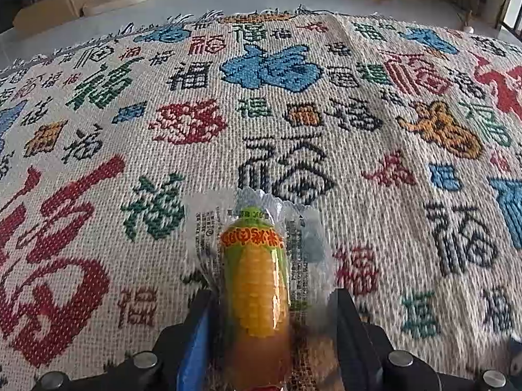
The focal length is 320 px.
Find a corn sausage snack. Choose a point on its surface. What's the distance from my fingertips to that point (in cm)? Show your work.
Where the fingertips would meet: pixel (270, 300), depth ≈ 13.1 cm
Corn sausage snack: pixel (256, 360), depth ≈ 10.1 cm
Forward = object depth - fingertip depth = 10.1 - 13.1 = -3.0 cm
Right of the fingertips ≈ -0.5 cm
Down from the fingertips ≈ 1.4 cm
Straight-line distance = sqrt(forward^2 + right^2 + down^2) = sqrt((-3.0)^2 + (-0.5)^2 + 1.4^2) = 3.3 cm
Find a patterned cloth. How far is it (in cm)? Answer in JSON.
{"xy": [492, 190], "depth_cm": 15.5}
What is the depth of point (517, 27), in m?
1.369
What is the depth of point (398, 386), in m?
0.068
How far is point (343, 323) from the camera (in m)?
0.096
